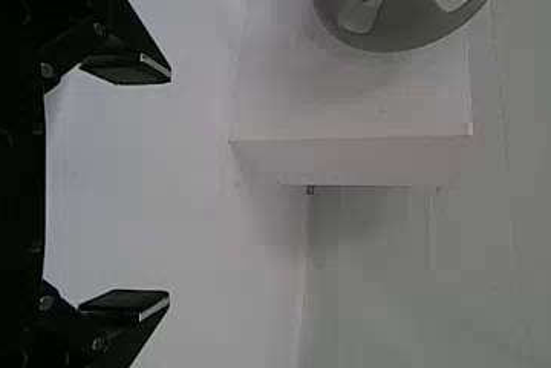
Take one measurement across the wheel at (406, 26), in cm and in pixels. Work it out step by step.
Actual size ≈ 20.3 cm
Edges: (323, 26), (462, 26)
Apparent size = 462 − 323 = 139 px
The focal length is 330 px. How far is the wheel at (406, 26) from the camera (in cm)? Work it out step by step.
Depth = focal length × actual size ÷ apparent size = 330 × 20.3 ÷ 139 = 48.2 cm
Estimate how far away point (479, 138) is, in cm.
106.6
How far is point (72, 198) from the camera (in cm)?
30.7
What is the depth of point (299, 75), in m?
0.586
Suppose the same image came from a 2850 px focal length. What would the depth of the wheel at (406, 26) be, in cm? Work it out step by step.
Depth = focal length × actual size ÷ apparent size = 2850 × 20.3 ÷ 139 = 416.2 cm
